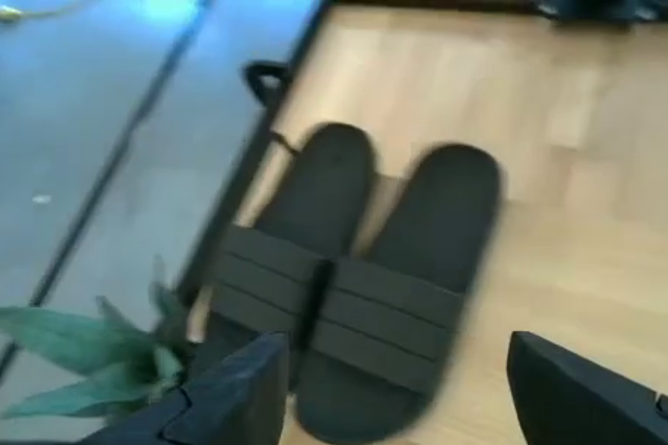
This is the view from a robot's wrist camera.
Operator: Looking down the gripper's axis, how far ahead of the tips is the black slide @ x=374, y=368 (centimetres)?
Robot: 17.1 centimetres
